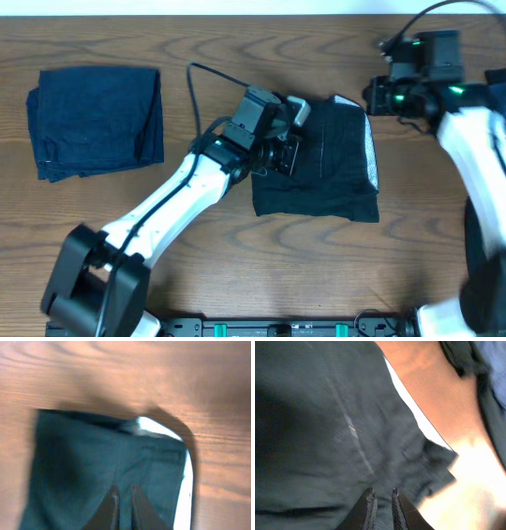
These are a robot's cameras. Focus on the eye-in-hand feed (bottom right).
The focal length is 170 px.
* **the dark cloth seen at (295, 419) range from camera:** 17.5 centimetres
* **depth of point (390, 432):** 23.6 centimetres
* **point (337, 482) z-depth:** 19.6 centimetres
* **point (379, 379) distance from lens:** 23.4 centimetres
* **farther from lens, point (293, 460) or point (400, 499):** point (293, 460)
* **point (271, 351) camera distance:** 16.1 centimetres
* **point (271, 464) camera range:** 16.6 centimetres
